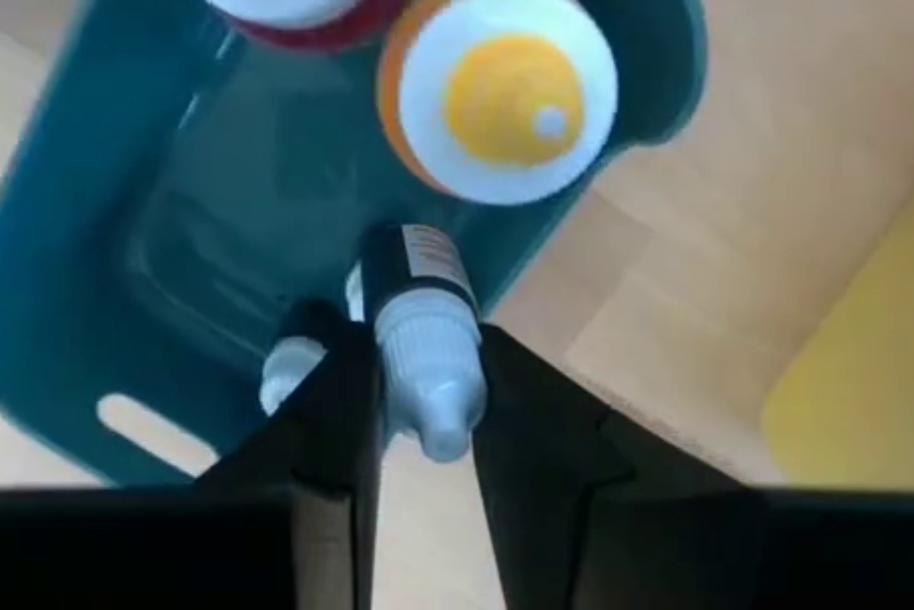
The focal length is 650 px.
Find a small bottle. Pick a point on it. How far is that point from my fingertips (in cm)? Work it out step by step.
Where the fingertips would meet: pixel (432, 356), depth ≈ 10.9 cm
Small bottle: pixel (417, 295), depth ≈ 10.0 cm
Forward = object depth - fingertip depth = 10.0 - 10.9 = -0.9 cm
Right of the fingertips ≈ -0.3 cm
Down from the fingertips ≈ -1.1 cm
Straight-line distance = √(forward² + right² + down²) = √((-0.9)² + (-0.3)² + (-1.1)²) = 1.5 cm
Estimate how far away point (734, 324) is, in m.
0.187
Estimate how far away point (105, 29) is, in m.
0.126
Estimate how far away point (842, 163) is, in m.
0.170
